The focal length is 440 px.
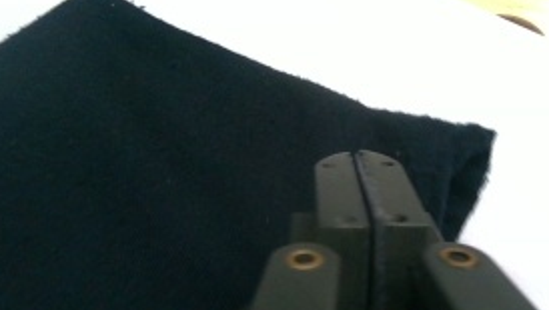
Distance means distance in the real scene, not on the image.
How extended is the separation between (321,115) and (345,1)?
0.118 meters

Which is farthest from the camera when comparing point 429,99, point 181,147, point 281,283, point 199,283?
point 429,99

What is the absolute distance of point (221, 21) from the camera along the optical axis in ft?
0.920

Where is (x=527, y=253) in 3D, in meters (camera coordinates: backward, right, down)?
(-0.182, 0.113, 0.044)

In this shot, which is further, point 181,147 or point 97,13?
point 97,13

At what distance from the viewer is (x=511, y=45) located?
261mm

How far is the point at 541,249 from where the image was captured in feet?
0.601

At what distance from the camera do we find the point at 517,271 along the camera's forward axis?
178mm

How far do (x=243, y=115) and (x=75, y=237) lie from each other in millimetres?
88

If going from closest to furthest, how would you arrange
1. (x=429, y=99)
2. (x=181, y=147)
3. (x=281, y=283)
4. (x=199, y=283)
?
(x=281, y=283) → (x=199, y=283) → (x=181, y=147) → (x=429, y=99)

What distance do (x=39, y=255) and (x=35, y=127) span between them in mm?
61

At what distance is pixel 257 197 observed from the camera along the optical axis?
0.185 m

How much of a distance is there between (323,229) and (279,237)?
0.093 meters

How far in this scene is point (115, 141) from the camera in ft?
0.650

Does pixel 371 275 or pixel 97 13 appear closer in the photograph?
pixel 371 275

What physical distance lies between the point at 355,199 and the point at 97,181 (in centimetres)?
13.1

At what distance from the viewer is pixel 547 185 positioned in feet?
0.662

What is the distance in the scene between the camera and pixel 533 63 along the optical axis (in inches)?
9.88

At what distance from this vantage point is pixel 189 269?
171mm

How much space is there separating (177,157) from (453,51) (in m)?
0.177

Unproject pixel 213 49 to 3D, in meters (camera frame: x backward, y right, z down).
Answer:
(-0.232, -0.031, -0.055)

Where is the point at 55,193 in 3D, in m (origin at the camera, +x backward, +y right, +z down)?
(-0.187, -0.089, 0.016)

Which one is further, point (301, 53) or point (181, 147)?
point (301, 53)
